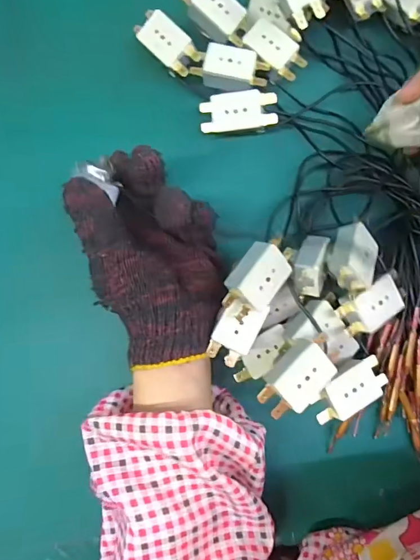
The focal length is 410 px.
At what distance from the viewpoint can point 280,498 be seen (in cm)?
31.5

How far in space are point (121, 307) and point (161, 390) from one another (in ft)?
0.207

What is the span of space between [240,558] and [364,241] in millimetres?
223

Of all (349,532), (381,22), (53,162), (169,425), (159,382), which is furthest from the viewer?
(53,162)

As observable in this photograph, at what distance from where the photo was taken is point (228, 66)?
12.52 inches

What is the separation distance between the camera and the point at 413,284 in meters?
0.306

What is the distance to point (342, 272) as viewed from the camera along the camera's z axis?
0.863 ft

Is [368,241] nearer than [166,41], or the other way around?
[368,241]

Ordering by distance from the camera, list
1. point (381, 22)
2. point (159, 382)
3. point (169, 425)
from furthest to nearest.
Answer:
point (381, 22) → point (159, 382) → point (169, 425)

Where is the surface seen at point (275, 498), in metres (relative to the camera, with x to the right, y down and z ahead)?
(0.051, 0.169, 0.314)

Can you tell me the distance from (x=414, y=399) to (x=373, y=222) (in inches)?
5.56

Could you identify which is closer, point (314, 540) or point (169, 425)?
point (169, 425)

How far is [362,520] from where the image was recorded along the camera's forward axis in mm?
315

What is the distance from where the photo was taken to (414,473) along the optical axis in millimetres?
320

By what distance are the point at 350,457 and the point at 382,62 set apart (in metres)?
0.322

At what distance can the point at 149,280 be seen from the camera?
0.854ft

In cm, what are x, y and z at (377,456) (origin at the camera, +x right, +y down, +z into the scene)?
(13.3, 14.0, 31.9)

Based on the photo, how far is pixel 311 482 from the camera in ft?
1.042

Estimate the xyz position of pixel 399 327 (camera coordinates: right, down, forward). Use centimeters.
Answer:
(14.4, 3.6, 30.6)

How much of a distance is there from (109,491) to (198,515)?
0.059 meters

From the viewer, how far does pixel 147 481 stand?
0.847ft

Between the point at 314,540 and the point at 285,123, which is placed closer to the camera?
the point at 314,540

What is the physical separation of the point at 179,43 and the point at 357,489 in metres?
0.378
